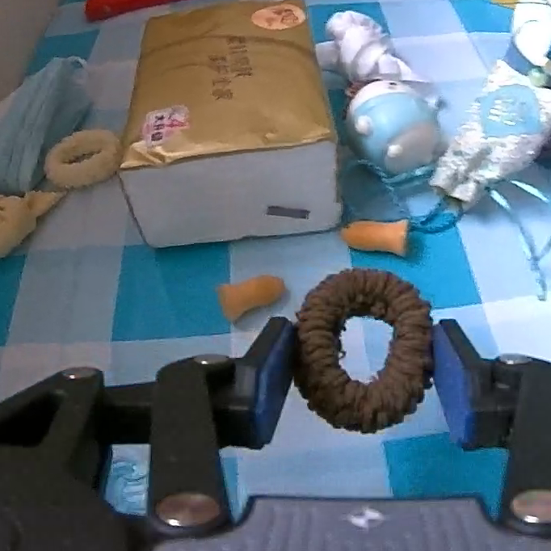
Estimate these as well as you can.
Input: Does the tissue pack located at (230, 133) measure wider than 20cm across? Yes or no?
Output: No
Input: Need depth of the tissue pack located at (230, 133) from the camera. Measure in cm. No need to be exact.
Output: 25
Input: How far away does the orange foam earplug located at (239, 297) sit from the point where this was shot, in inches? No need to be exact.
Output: 10
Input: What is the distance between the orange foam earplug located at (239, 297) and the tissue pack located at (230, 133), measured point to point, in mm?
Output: 71
